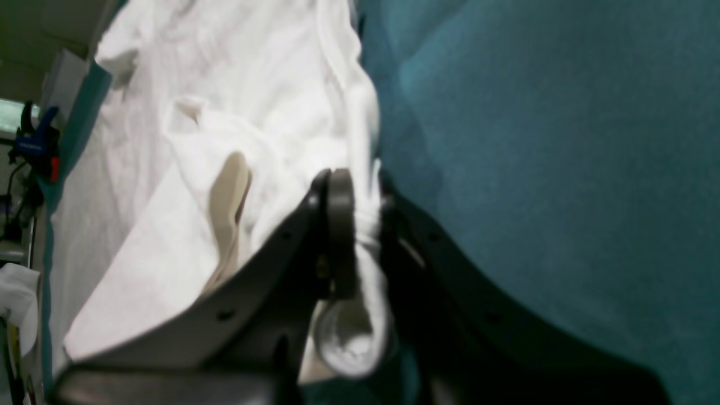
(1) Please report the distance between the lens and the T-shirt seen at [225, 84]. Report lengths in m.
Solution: 0.192
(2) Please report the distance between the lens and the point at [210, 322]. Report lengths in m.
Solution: 0.055
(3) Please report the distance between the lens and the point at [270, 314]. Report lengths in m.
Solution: 0.062
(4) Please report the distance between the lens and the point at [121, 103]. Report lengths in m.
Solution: 0.365
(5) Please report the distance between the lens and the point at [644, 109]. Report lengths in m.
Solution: 0.080
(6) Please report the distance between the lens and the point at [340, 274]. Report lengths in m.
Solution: 0.095
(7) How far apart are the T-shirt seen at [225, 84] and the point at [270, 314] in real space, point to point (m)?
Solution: 0.175
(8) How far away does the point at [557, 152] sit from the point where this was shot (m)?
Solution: 0.091
